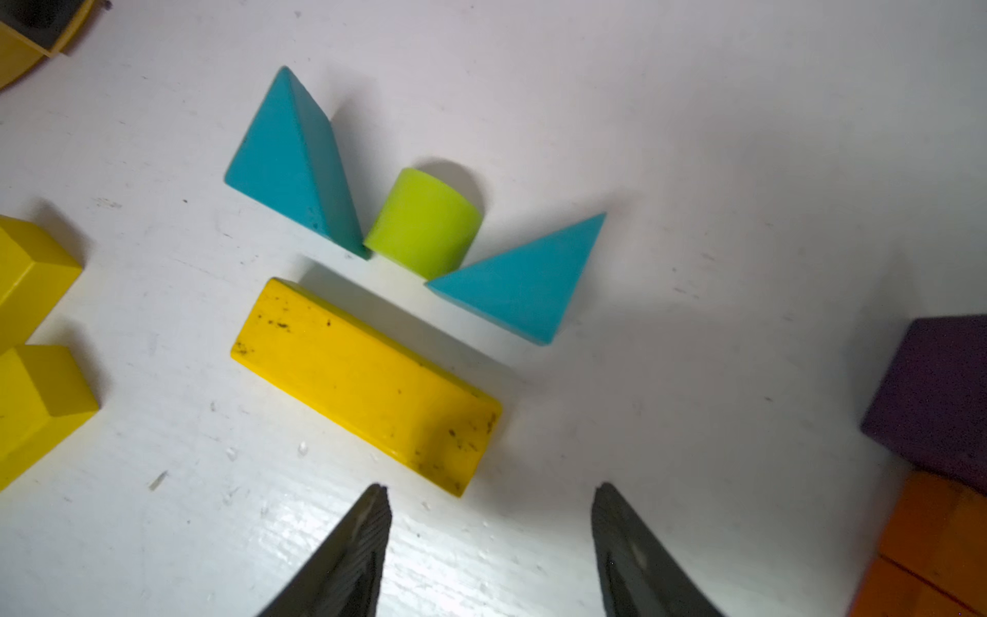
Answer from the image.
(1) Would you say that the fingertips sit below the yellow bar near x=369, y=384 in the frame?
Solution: Yes.
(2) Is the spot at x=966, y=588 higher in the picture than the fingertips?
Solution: No.
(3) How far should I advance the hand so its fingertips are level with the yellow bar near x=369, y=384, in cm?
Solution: I'd say 2.8 cm.
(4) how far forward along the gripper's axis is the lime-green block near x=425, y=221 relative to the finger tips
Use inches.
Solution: Around 2.1 in forward.
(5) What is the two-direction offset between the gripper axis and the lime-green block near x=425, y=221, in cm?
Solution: Go 2.3 cm to the left and 6.0 cm up.
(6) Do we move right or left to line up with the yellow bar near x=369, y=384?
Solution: Left, that's it.
